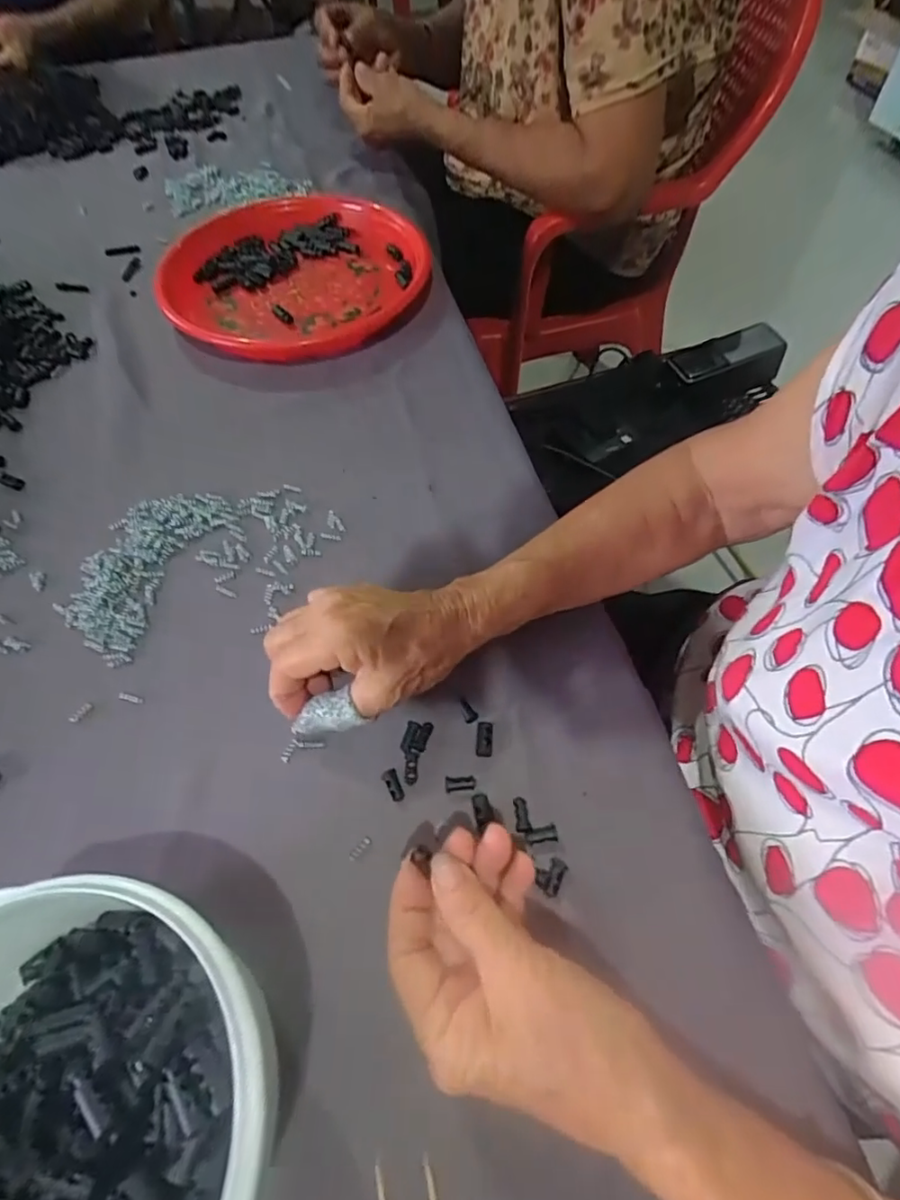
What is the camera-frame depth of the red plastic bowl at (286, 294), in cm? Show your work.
Opposite edges: (154, 296), (433, 262)
Real span across the line of sight ≈ 27.4 cm
Span in pixels = sqrt((433 - 154)^2 + (296 - 262)^2) = 281 px
Focal length ≈ 590 px
Depth = focal length * real span / span in pixels = 590 * 27.4 / 281 = 57.5 cm
